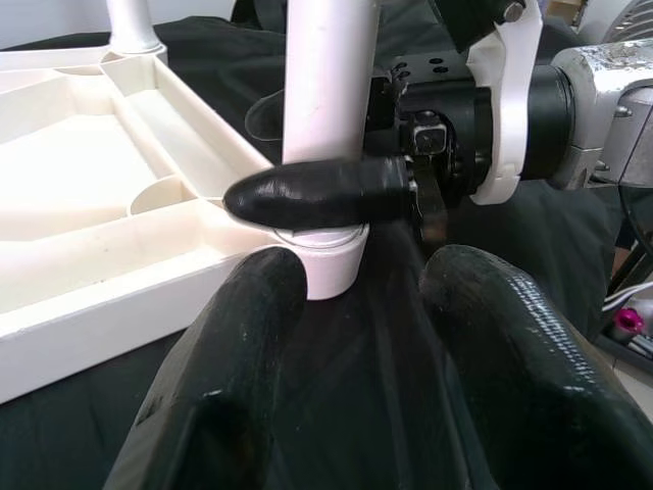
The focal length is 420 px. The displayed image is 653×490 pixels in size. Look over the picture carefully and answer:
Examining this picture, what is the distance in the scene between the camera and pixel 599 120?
0.508 ft

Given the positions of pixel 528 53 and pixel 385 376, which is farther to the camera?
pixel 385 376

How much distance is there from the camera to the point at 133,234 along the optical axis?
171 millimetres

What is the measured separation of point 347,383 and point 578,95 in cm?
14.3

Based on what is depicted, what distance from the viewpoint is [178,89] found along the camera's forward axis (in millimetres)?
302

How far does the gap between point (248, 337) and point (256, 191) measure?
9.6cm

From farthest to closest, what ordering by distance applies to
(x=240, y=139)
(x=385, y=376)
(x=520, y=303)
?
(x=240, y=139), (x=385, y=376), (x=520, y=303)

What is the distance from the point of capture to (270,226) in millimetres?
161

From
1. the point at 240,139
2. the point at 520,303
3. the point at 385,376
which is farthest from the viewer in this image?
the point at 240,139

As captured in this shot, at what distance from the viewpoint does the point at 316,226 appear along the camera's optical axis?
6.29 inches

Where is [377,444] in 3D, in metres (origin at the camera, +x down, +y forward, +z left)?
(0.071, 0.150, -0.017)

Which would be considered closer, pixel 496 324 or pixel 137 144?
pixel 496 324

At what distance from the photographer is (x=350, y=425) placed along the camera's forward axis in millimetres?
154

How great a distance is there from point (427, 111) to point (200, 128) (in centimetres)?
18.1

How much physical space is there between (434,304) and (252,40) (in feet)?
1.47

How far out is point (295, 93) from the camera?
154 mm

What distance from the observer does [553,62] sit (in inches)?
6.73

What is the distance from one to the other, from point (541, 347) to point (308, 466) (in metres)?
0.11

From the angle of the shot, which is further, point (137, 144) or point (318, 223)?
point (137, 144)

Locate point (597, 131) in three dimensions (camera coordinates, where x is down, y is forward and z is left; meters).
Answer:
(-0.044, 0.157, -0.102)

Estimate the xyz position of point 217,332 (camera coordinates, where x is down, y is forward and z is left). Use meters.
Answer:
(0.013, 0.064, 0.017)

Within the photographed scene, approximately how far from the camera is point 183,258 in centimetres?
18.0

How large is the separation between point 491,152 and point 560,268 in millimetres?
123
